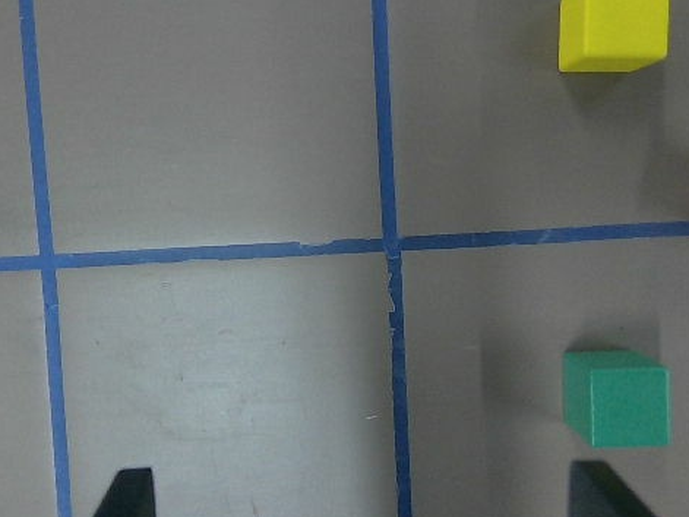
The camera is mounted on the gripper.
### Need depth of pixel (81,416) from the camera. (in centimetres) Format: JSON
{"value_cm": 47.3}

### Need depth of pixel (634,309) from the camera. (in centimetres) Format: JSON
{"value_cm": 47.5}

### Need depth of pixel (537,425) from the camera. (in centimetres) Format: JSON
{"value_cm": 48.1}

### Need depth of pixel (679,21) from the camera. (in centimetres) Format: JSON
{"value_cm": 45.8}

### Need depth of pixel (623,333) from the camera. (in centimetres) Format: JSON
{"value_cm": 47.6}

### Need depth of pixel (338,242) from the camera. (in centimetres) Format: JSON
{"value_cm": 46.6}

